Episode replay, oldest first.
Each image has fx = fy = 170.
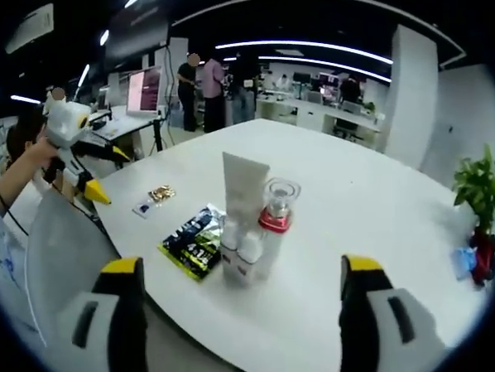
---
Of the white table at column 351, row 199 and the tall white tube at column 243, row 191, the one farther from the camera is the white table.
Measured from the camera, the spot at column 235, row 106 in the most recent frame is 246.6 centimetres away.
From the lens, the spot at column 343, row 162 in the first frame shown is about 65.9 centimetres away.
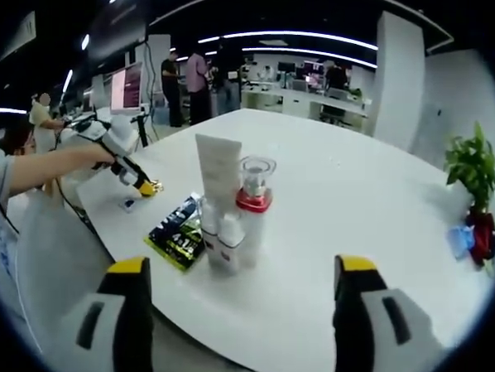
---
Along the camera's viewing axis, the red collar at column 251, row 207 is 18.6 centimetres out.
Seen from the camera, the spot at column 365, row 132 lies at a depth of 218.1 centimetres.
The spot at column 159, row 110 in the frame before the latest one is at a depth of 62.5 centimetres.
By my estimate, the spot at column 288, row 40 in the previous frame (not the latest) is 312.8 centimetres from the camera.
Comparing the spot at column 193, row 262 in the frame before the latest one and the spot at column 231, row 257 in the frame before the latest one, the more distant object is the spot at column 193, row 262 in the frame before the latest one.
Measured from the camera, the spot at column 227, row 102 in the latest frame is 239.8 centimetres away.
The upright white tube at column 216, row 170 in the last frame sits 19.6 centimetres from the camera.
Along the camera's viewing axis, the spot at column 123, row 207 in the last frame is 34.0 centimetres out.
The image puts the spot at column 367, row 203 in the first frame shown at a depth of 42.5 centimetres.
